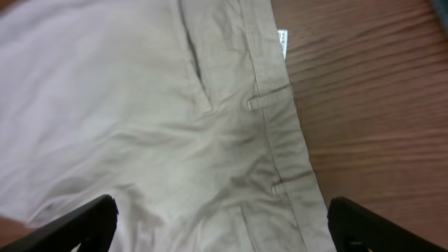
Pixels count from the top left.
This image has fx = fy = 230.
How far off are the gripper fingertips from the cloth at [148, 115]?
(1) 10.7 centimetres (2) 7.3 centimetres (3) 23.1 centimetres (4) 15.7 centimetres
3
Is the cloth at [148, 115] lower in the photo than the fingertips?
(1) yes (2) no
2
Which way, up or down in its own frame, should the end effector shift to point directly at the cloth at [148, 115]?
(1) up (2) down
2
